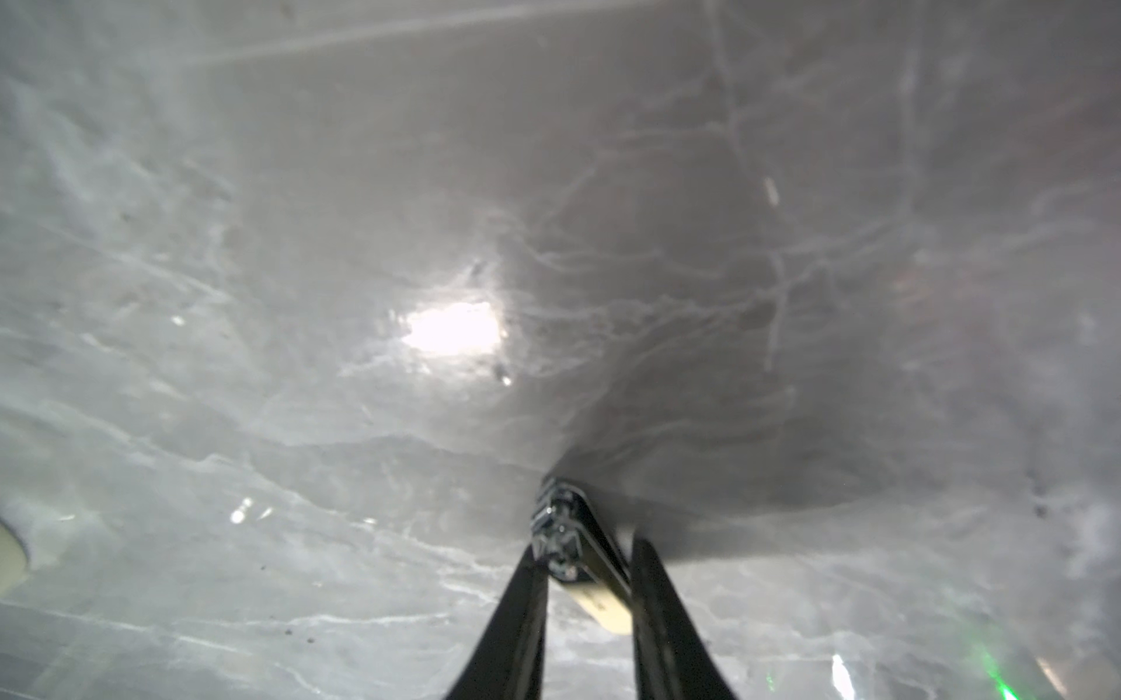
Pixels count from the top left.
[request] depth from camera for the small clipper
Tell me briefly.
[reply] 8.6 cm.
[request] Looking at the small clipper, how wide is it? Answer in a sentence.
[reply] It measures about 1.6 cm.
